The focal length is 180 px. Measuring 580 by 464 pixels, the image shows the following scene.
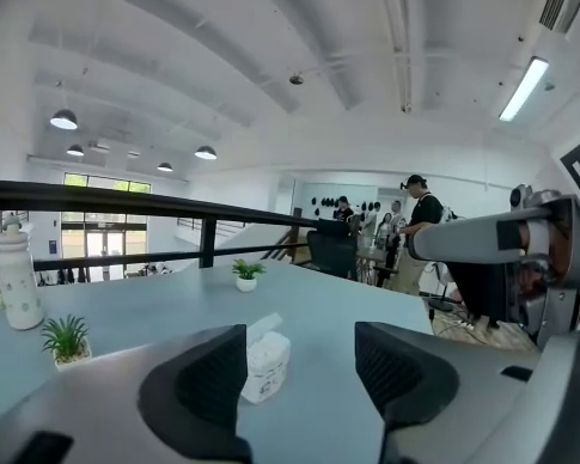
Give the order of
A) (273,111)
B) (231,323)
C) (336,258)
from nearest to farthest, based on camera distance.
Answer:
(231,323) → (336,258) → (273,111)

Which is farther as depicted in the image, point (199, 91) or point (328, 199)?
point (328, 199)

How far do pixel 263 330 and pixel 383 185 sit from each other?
16.147 feet

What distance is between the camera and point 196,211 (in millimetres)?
723

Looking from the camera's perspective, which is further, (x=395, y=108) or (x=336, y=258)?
(x=395, y=108)

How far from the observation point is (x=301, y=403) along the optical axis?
7.20 inches

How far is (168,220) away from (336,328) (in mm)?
6615

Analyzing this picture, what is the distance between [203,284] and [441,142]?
150.75 inches

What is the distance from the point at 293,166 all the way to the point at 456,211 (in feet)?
10.843

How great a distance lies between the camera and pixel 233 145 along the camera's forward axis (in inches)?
196.22

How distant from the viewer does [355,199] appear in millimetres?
4662

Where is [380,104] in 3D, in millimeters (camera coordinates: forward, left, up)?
(2906, -1734, 2534)

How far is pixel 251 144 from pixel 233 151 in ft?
2.278

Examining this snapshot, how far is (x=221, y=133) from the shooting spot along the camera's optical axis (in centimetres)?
474.6

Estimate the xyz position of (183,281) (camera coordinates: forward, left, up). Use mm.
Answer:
(529, 341, -155)

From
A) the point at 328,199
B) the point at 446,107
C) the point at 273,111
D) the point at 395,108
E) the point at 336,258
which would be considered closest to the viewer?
the point at 336,258

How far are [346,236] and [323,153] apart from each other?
2.528 meters

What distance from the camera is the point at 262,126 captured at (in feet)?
14.570

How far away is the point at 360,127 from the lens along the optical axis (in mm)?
3168

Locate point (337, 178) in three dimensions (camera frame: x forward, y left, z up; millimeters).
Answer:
(4763, -1294, 1470)

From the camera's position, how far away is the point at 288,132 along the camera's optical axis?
13.235ft

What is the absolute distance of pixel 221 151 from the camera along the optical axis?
17.212 ft
